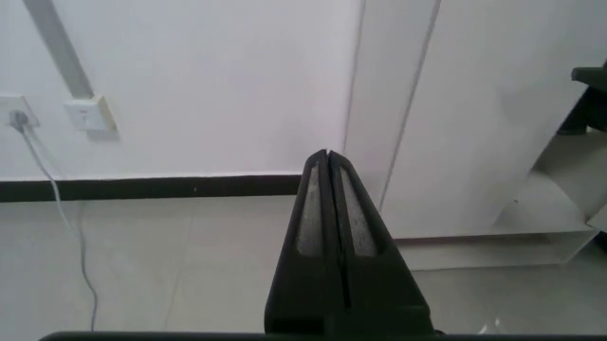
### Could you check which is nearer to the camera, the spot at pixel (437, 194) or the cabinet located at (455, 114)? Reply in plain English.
The cabinet located at (455, 114).

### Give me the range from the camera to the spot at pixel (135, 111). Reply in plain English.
The spot at pixel (135, 111) sits about 57.0 cm away.

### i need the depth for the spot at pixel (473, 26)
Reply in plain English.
That's 31.1 cm.

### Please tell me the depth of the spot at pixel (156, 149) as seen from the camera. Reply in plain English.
Roughly 62.2 cm.

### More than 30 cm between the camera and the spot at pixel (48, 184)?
yep

